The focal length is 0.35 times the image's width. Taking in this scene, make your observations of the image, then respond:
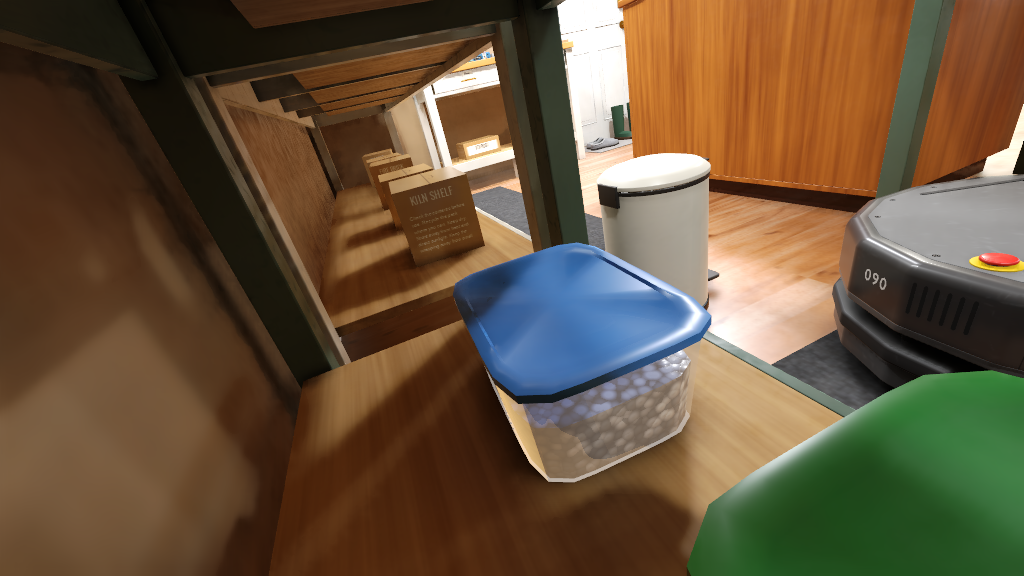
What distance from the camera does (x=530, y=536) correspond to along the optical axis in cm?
35.0

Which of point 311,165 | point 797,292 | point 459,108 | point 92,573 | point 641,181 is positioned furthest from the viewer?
point 459,108

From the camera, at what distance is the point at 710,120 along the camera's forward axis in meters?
1.635

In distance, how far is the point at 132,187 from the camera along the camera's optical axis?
47.2cm

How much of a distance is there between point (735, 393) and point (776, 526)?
326 mm

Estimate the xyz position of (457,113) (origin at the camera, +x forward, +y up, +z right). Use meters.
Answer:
(3.290, 1.490, -0.466)

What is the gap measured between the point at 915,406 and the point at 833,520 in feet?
0.273

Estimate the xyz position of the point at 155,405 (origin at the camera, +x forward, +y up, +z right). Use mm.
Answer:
(376, -115, -348)

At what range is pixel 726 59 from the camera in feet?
4.852

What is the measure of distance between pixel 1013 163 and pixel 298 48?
88.24 inches

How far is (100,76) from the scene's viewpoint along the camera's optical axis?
1.618 ft

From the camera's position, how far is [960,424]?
178mm

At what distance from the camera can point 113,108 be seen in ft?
1.625

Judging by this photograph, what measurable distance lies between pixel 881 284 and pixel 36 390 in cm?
97.1

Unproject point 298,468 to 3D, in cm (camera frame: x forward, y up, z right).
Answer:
(48.5, -22.7, -26.9)

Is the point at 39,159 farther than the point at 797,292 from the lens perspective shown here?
No

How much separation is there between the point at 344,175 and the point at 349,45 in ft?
9.439

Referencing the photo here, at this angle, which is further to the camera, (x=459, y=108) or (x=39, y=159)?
(x=459, y=108)

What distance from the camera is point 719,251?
4.101 feet

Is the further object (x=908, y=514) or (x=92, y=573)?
(x=92, y=573)

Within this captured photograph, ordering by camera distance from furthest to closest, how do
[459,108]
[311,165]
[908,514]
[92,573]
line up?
[459,108] → [311,165] → [92,573] → [908,514]

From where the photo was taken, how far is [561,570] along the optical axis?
0.320 meters

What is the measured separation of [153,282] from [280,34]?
1.166ft
